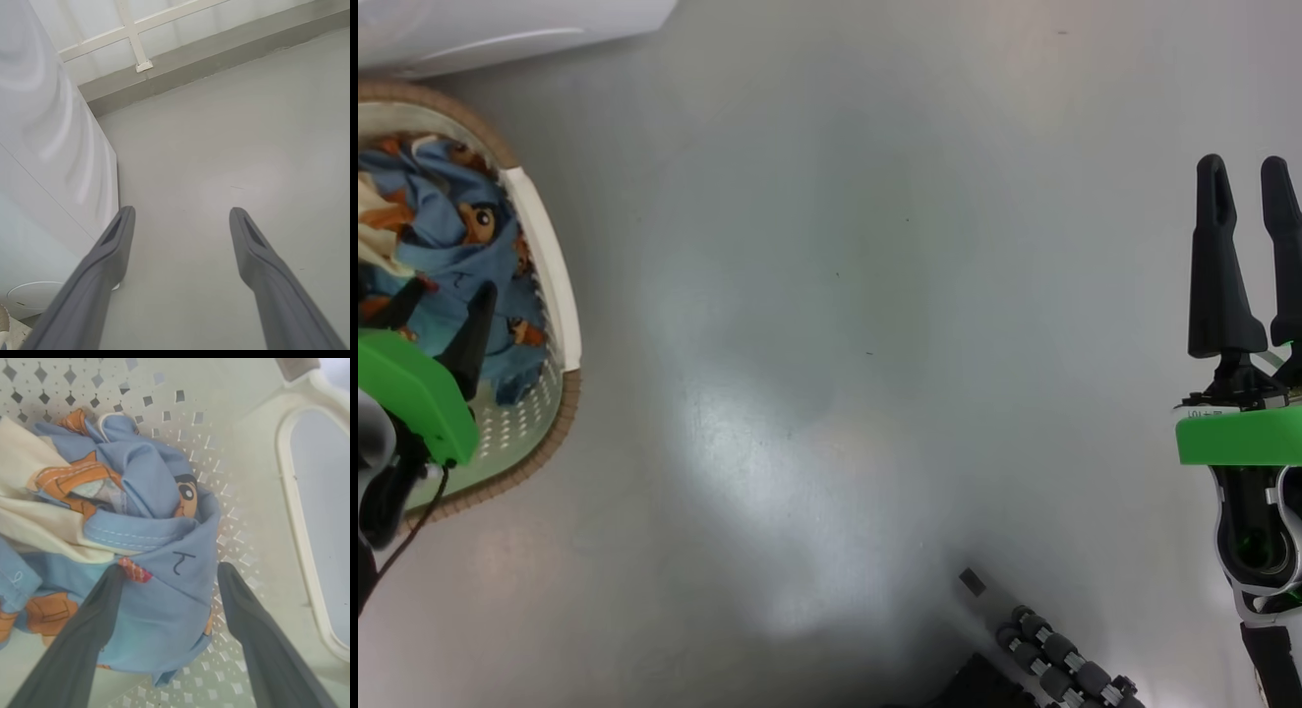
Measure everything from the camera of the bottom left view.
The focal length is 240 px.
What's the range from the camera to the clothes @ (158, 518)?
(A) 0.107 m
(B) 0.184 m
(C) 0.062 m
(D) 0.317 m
A
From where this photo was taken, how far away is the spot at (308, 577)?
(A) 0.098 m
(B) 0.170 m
A
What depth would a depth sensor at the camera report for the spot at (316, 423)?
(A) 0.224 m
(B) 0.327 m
B
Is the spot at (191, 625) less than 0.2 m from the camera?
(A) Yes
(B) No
A
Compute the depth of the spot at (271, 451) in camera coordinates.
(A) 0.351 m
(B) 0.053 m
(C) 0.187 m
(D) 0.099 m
D
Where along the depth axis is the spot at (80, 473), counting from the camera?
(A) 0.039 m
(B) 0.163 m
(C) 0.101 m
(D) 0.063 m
C
